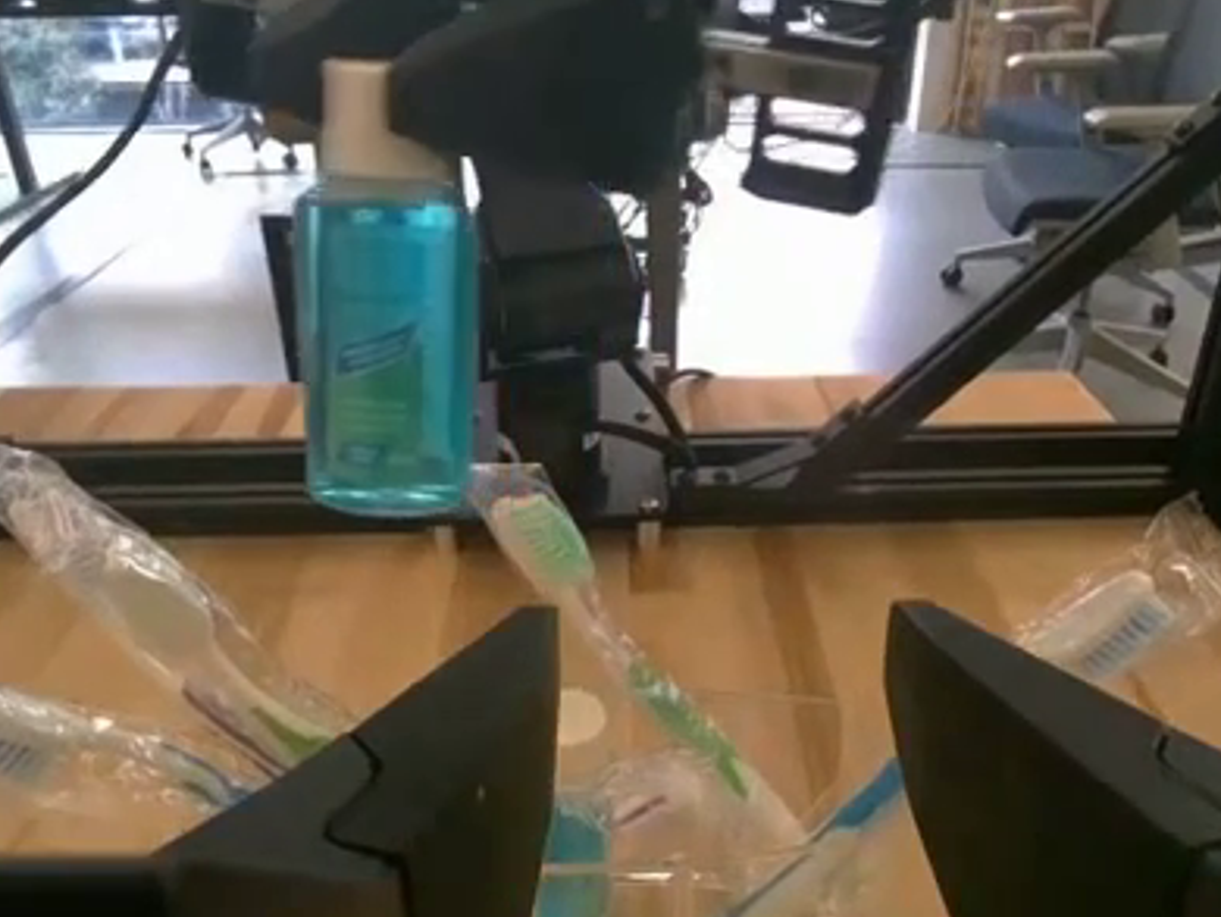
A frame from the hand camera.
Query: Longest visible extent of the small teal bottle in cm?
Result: ~8.7 cm
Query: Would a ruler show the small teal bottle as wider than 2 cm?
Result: yes
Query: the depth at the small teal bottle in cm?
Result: ~19.6 cm
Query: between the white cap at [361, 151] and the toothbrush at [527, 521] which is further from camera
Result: the toothbrush
